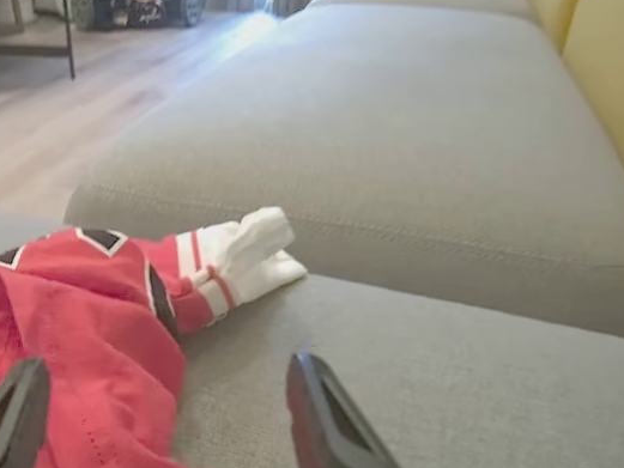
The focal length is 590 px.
Is point [558, 346] nearer the camera than point [126, 322] is? True or false?
False.
Determine the distance from point [398, 382] to point [150, 450]. Give it in mm. Digits only.
151
I'm trying to figure out if point [26, 89] or point [496, 280] is closer to the camera. Which?
point [496, 280]
What's the distance from my viewpoint to point [549, 298] (mm)? Digits only.
525
Okay, point [398, 382] versus point [150, 450]: which one's closer to the camera?
point [150, 450]
In the actual world, point [558, 346] is how far from point [549, 298] (mm)? Digits only.
195
Report the point-to-point distance between point [496, 280] and point [26, 89]. Give it in mm. Digits only.
2011
